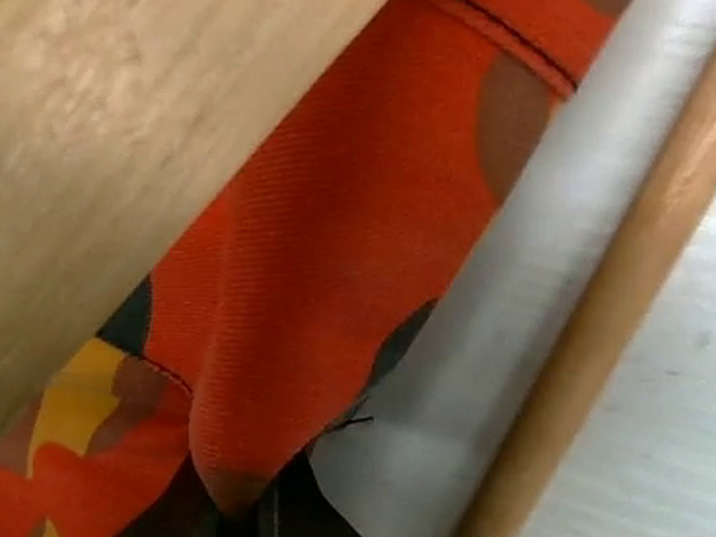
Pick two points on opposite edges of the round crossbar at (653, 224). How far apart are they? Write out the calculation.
Real size ≈ 1.0 cm
Endpoints: (627, 209), (687, 244)
Apparent size = √((687 − 627)² + (244 − 209)²) = 69 px
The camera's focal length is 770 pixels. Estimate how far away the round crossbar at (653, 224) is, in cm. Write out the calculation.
Distance from the camera = focal length × real size / apparent size = 770 × 1.0 / 69 = 11.2 cm
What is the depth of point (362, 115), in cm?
10.3
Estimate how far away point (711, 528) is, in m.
0.12
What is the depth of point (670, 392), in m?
0.12
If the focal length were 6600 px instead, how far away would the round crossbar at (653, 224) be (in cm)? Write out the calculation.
Distance from the camera = focal length × real size / apparent size = 6600 × 1.0 / 69 = 95.7 cm
